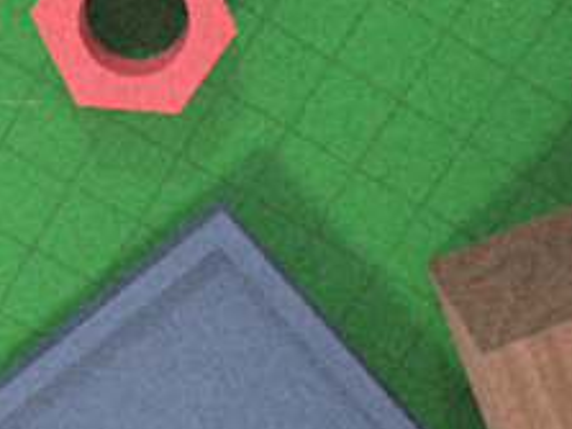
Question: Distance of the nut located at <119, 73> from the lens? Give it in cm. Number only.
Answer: 20.6

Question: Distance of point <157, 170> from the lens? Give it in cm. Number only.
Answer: 22.8

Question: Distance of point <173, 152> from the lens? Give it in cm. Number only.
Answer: 22.7

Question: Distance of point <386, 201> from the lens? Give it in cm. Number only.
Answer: 23.5

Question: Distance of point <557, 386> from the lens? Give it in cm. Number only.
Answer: 20.1

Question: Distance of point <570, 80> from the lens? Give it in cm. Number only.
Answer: 23.1

